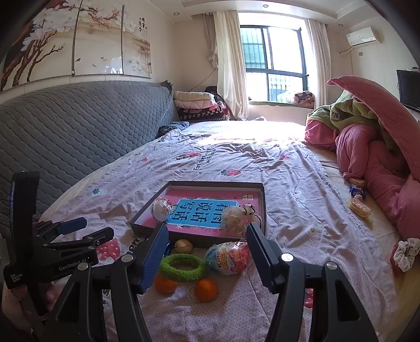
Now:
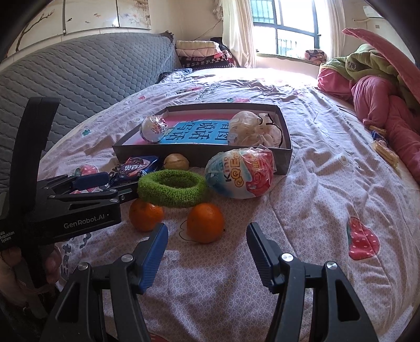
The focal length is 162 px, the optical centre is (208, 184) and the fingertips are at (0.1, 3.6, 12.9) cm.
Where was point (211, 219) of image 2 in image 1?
[209, 289]
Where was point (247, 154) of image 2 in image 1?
[231, 250]
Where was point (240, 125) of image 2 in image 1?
[230, 217]
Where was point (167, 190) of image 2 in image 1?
[180, 272]
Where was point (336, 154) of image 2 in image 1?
[307, 225]
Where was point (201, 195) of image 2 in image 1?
[202, 274]
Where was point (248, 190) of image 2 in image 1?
[232, 271]
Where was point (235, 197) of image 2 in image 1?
[224, 274]
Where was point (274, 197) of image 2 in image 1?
[251, 271]
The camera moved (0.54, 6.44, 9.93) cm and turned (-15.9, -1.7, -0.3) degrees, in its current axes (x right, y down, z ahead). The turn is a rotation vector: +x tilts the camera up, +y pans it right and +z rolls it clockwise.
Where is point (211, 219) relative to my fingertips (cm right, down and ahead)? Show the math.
Match in image 1: (209, 289)
Lens distortion: too large to triangulate
Depth ≈ 14.2 cm
Right of the camera = (x − centre x) × depth ÷ focal length = (211 − 208) × 14.2 ÷ 162 = 0.3 cm
Down from the camera = (y − centre y) × depth ÷ focal length = (219 − 184) × 14.2 ÷ 162 = 3.1 cm
Offset = (right, down, depth) − fingertips = (0.3, 3.1, 14.2) − (0.1, 3.6, 12.9) = (0.2, -0.5, 1.3) cm
Between the fingers? maybe
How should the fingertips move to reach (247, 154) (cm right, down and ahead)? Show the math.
Match in image 1: (231, 250)
Lens distortion: too large to triangulate
Depth ≈ 15.4 cm
Right of the camera = (x − centre x) × depth ÷ focal length = (247 − 208) × 15.4 ÷ 162 = 3.7 cm
Down from the camera = (y − centre y) × depth ÷ focal length = (154 − 184) × 15.4 ÷ 162 = -2.9 cm
Offset = (right, down, depth) − fingertips = (3.7, -2.9, 15.4) − (0.1, 3.6, 12.9) = (3.6, -6.5, 2.5) cm
Between the fingers? no
